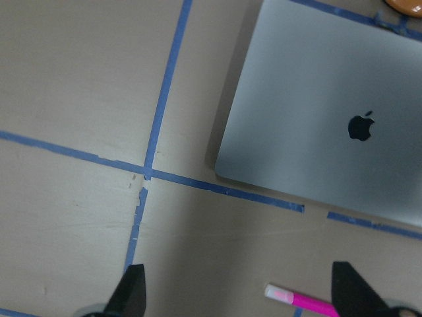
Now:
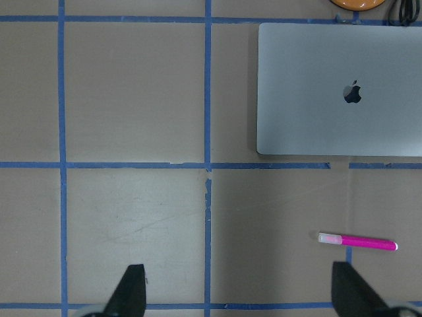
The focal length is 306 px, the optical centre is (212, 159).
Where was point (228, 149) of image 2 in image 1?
[179, 157]
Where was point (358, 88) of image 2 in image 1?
[371, 122]
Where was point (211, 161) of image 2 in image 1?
[153, 167]
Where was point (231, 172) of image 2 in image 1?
[177, 187]
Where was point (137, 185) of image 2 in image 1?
[49, 174]
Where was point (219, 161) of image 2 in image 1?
[164, 170]
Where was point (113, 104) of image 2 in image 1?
[35, 57]
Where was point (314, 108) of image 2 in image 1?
[304, 133]
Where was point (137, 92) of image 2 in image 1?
[71, 49]
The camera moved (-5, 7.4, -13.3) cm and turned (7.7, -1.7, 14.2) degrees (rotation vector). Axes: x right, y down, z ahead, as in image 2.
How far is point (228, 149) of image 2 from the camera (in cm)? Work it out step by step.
Match in image 1: (179, 157)
Lens distortion: small
Without the rotation = (179, 157) rotated by (-7.7, 1.7, -14.2) degrees = (193, 205)
Disparity in y = 205 − 149 = 56 px
Pixels from centre = 205 − 159 = 46 px
Depth = (focal length × move down − pixels from centre × move ahead) / disparity = (306 × 7.4 − 46 × (-13.3)) / 56 = (2264.4 − (-611.8)) / 56 = 2876.2 / 56 = 51.4 cm
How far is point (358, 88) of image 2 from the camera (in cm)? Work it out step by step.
Match in image 1: (371, 122)
Lens distortion: small
Without the rotation = (371, 122) rotated by (-7.7, 1.7, -14.2) degrees = (371, 124)
Disparity in y = 124 − 88 = 36 px
Pixels from centre = 124 − 159 = -35 px
Depth = (focal length × move down − pixels from centre × move ahead) / disparity = (306 × 7.4 − (-35) × (-13.3)) / 36 = (2264.4 − 465.5) / 36 = 1798.9 / 36 = 50.0 cm
